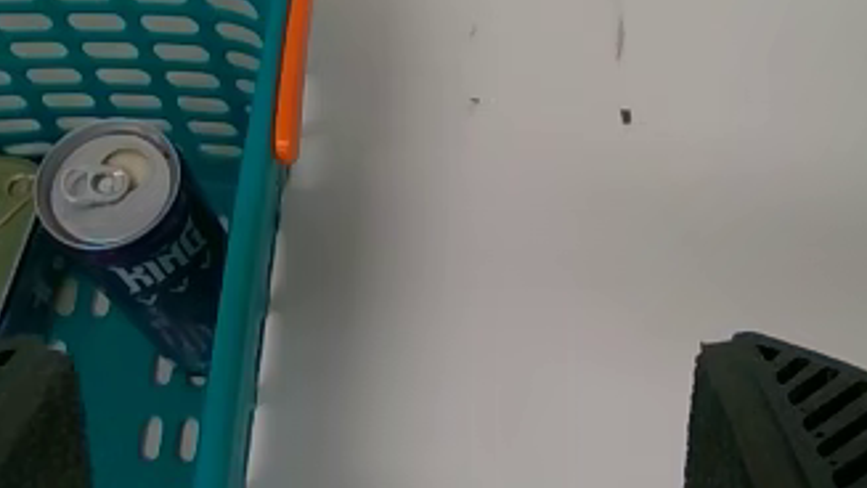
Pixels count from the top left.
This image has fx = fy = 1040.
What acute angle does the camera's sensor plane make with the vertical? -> 66°
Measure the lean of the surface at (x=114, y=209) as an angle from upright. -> 86°
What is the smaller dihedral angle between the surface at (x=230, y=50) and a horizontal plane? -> 82°
